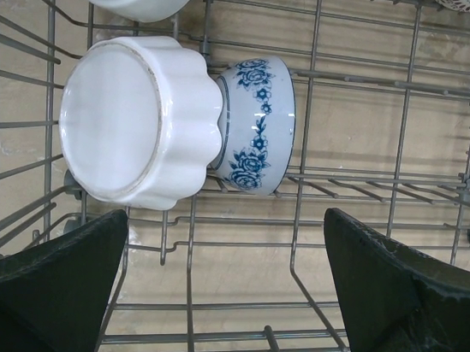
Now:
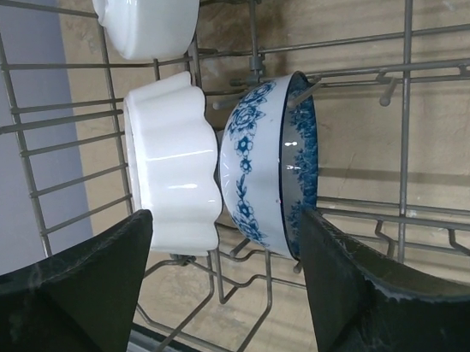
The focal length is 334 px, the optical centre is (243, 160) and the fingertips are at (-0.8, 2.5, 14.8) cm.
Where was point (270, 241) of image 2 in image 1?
[268, 171]
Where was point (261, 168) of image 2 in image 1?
[280, 111]
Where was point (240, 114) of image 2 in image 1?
[250, 74]
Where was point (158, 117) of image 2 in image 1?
[174, 65]
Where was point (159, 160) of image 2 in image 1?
[181, 103]
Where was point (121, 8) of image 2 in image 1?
out of view
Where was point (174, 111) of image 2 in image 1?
[184, 64]
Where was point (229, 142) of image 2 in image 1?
[246, 92]
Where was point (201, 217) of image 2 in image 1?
[202, 158]
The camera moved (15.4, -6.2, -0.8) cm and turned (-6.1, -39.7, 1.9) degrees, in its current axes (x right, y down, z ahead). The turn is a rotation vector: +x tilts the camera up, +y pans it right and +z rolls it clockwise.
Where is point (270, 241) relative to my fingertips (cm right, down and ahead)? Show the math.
Same point in image 1: (268, 171)
Lens distortion: small
Corrected for the turn = (268, 171) rotated by (6.1, 39.7, -1.9) degrees = (566, 125)
Disparity in x = 566 − 270 = 296 px
Pixels from centre = 566 − 243 = 323 px
Depth = (focal length × move right − pixels from centre × move ahead) / disparity = (334 × 15.4 − 323 × (-0.8)) / 296 = (5143.6 − (-258.4)) / 296 = 5402 / 296 = 18.2 cm
Right of the camera = (x − centre x) × depth / focal length = (270 − 243) × 18.2 / 334 = 1.5 cm
Down from the camera = (y − centre y) × depth / focal length = (241 − 160) × 18.2 / 334 = 4.4 cm
Offset = (right, down, depth) − fingertips = (1.5, 4.4, 18.2) − (-0.8, 2.5, 14.8) = (2.3, 1.9, 3.4) cm
Between the fingers? no
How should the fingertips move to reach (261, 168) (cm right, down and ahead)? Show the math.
Same point in image 1: (280, 111)
Lens distortion: small
Corrected for the turn = (280, 111) rotated by (6.1, 39.7, -1.9) degrees = (592, 35)
Disparity in x = 592 − 261 = 331 px
Pixels from centre = 592 − 243 = 349 px
Depth = (focal length × move right − pixels from centre × move ahead) / disparity = (334 × 15.4 − 349 × (-0.8)) / 331 = (5143.6 − (-279.2)) / 331 = 5422.8 / 331 = 16.4 cm
Right of the camera = (x − centre x) × depth / focal length = (261 − 243) × 16.4 / 334 = 0.9 cm
Down from the camera = (y − centre y) × depth / focal length = (168 − 160) × 16.4 / 334 = 0.4 cm
Offset = (right, down, depth) − fingertips = (0.9, 0.4, 16.4) − (-0.8, 2.5, 14.8) = (1.7, -2.1, 1.6) cm
Between the fingers? no
